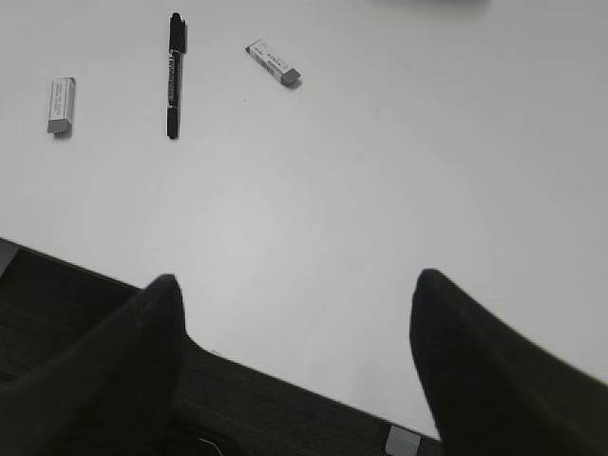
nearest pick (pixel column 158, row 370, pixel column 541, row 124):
pixel column 158, row 370
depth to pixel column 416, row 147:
39.6cm
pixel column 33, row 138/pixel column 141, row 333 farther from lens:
pixel column 33, row 138
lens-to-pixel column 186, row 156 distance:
39.0cm
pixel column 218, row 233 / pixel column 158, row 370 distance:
26.3cm
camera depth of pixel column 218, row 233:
36.0cm
